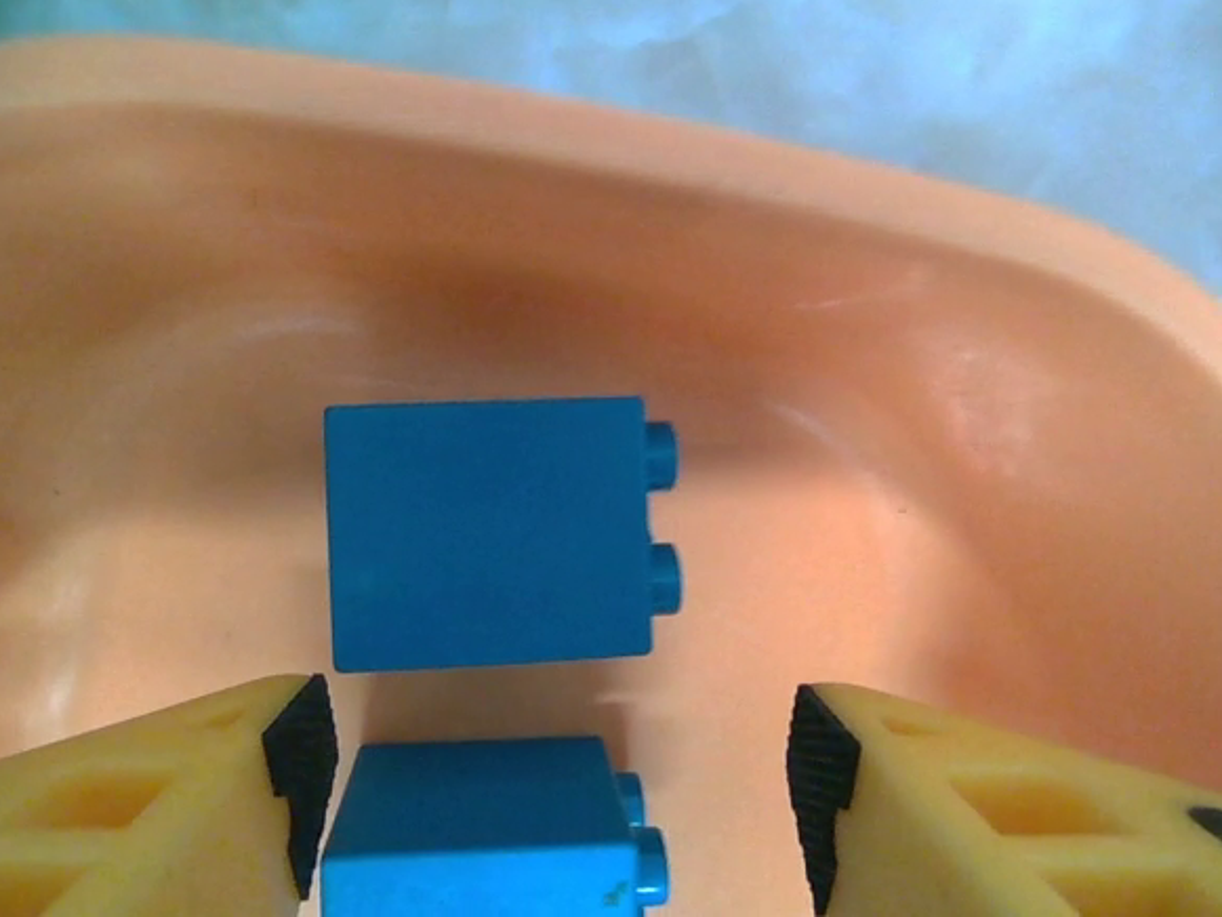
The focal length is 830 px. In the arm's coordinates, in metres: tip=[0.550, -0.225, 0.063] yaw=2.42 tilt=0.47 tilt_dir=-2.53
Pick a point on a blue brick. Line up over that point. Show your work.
Blue brick: at (476, 833)
Where the gripper would land: (535, 641)
Offset right in the image ≈ -0.010 m
Offset up in the image ≈ -0.017 m
Image right, in the arm's axes = (cos(yaw), sin(yaw)) = (cos(2.42), sin(2.42)) = (-0.751, 0.661)
Image up, in the arm's axes = (-sin(yaw), cos(yaw)) = (-0.661, -0.751)
Move = offset right × image right + offset up × image up = -0.010 × (-0.751, 0.661) + (-0.017) × (-0.661, -0.751) = (0.019, 0.006) m
Goal = tip + move = (0.550, -0.225) + (0.019, 0.006) = (0.569, -0.219) m
Length of the move = √(0.019² + 0.006²) = 0.01992 m
Already lined up (within 0.02 m)? 0.01992 < 0.02, so yes
